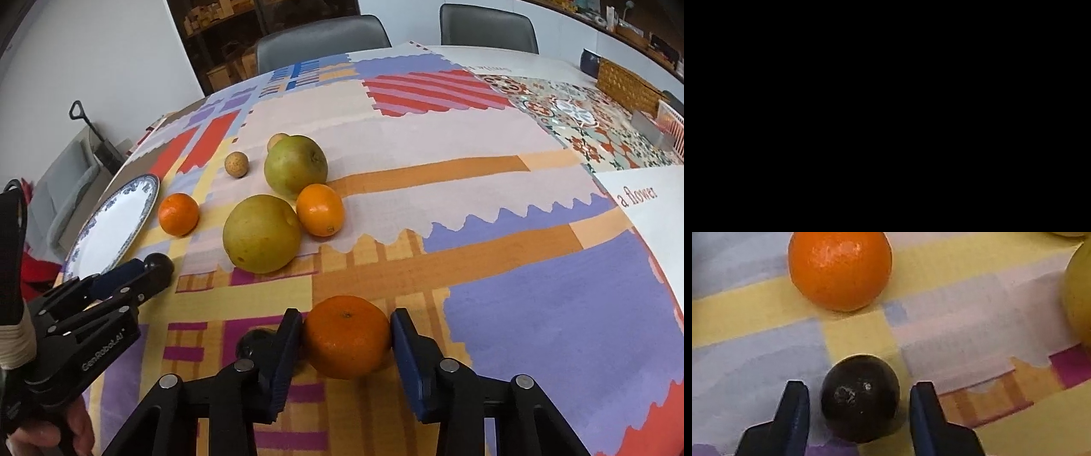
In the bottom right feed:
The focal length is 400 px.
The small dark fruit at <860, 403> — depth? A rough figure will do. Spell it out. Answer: Eleven centimetres.
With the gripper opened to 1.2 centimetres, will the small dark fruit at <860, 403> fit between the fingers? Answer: No.
